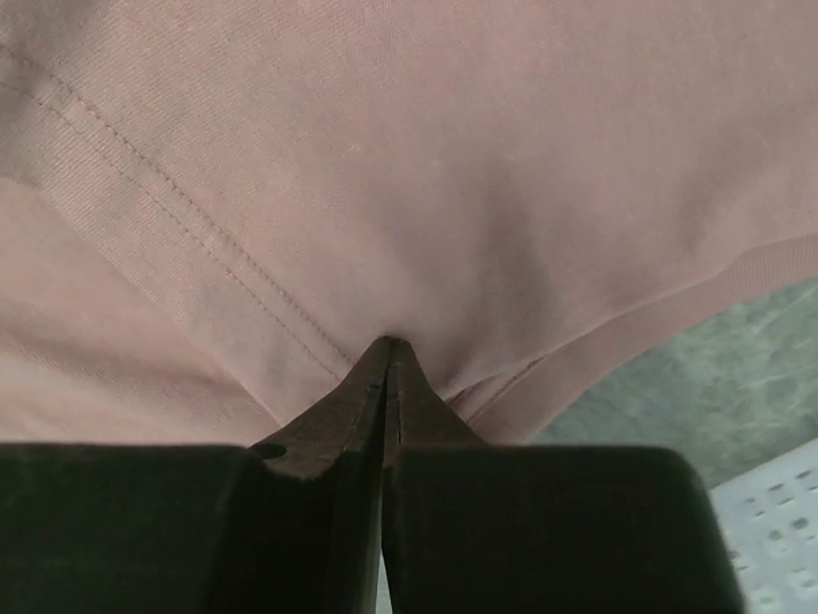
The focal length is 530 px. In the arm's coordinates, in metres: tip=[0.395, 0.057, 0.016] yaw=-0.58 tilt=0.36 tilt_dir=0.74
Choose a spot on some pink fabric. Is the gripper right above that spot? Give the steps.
Pink fabric: pixel (521, 168)
Spot straight below the gripper: (390, 352)
Offset right in the image: about 0.033 m
Offset up in the image: about 0.052 m
Image right, in the arm's axes = (cos(yaw), sin(yaw)) = (cos(-0.58), sin(-0.58)) = (0.836, -0.548)
Image up, in the arm's axes = (-sin(yaw), cos(yaw)) = (0.548, 0.836)
Move = offset right * image right + offset up * image up = 0.033 * (0.836, -0.548) + 0.052 * (0.548, 0.836) = (0.056, 0.025) m
Target = tip + move = (0.395, 0.057) + (0.056, 0.025) = (0.451, 0.082) m
Distance to move = sqrt(0.056^2 + 0.025^2) = 0.061 m
Lined up (within 0.02 m)? 0.061 >= 0.02, so no
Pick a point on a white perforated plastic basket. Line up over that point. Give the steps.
White perforated plastic basket: pixel (772, 509)
Spot straight below the gripper: (390, 352)
Offset right in the image: about 0.140 m
Offset up in the image: about -0.077 m
Image right, in the arm's axes = (cos(yaw), sin(yaw)) = (cos(-0.58), sin(-0.58)) = (0.836, -0.548)
Image up, in the arm's axes = (-sin(yaw), cos(yaw)) = (0.548, 0.836)
Move = offset right * image right + offset up * image up = 0.140 * (0.836, -0.548) + (-0.077) * (0.548, 0.836) = (0.075, -0.141) m
Target = tip + move = (0.395, 0.057) + (0.075, -0.141) = (0.470, -0.084) m
Distance to move = sqrt(0.075^2 + (-0.141)^2) = 0.160 m
Lined up before moving (within 0.02 m)? 0.160 >= 0.02, so no
